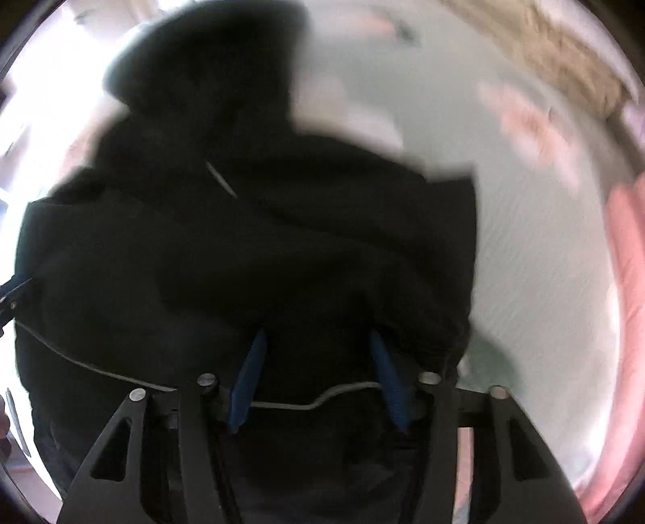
Looking through the camera, point (206, 165) is about 0.158 meters away.
Measured from the camera, point (208, 383) is 0.073 meters away.
The camera sees point (394, 93) at a depth of 0.206 meters.
The distance from the camera to point (225, 107) is 0.172 meters.
Along the camera's viewing axis, point (133, 268) is 0.140 meters out.
Point (267, 190) appears at a camera distance of 0.151 meters.
